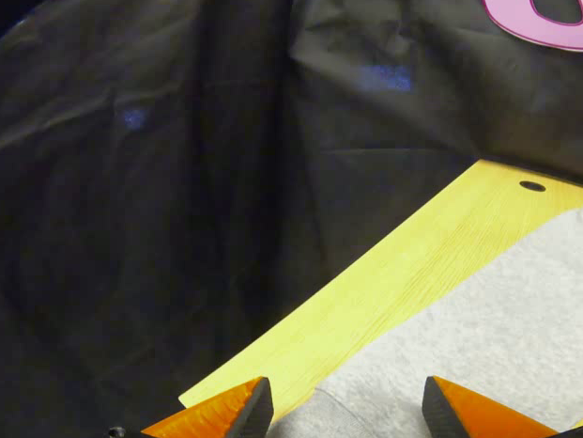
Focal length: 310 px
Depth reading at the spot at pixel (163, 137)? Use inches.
about 15 in
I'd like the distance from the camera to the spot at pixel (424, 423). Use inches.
about 5 in
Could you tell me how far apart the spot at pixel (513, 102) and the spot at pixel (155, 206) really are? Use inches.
about 27 in
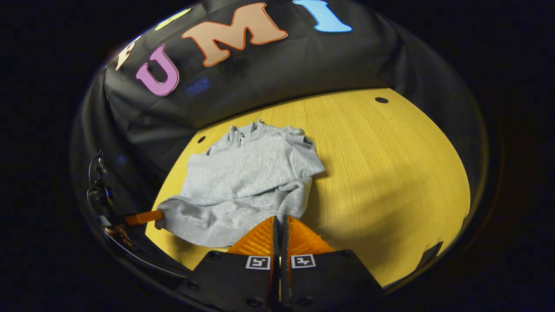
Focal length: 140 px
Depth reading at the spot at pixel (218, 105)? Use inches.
about 21 in
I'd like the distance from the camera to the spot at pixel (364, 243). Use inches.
about 6 in
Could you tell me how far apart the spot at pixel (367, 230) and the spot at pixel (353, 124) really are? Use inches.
about 13 in
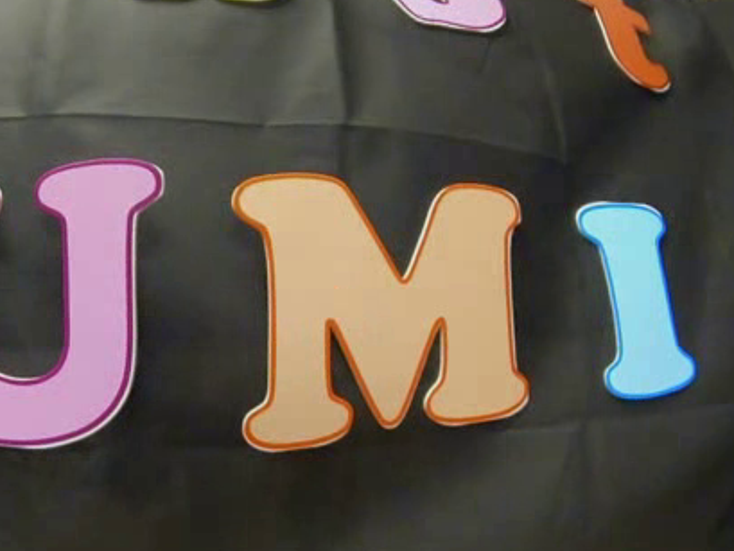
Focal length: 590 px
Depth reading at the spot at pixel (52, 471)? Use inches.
about 18 in
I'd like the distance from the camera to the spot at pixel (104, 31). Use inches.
about 24 in
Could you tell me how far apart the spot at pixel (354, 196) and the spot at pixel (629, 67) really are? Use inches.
about 23 in
